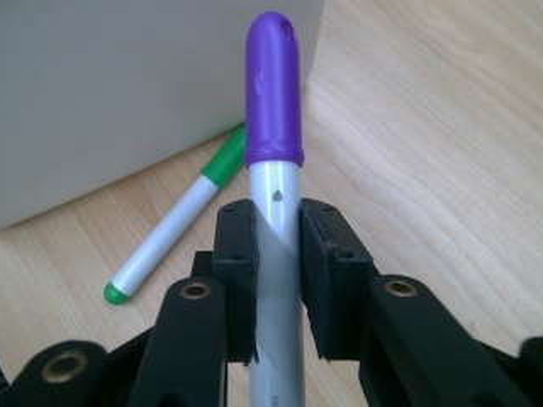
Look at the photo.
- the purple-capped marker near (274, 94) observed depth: 9.4 cm
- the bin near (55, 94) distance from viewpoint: 13.1 cm
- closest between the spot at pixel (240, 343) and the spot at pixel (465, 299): the spot at pixel (240, 343)
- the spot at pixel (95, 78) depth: 13.3 cm
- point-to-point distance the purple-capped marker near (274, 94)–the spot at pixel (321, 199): 13.4 cm
